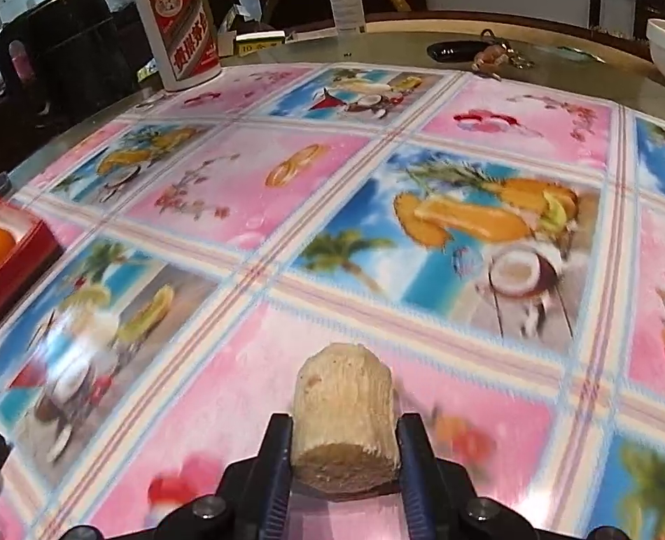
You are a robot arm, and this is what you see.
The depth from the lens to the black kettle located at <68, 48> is fifty centimetres.
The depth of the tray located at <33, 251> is twenty-three centimetres.
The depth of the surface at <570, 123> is twenty-seven centimetres.
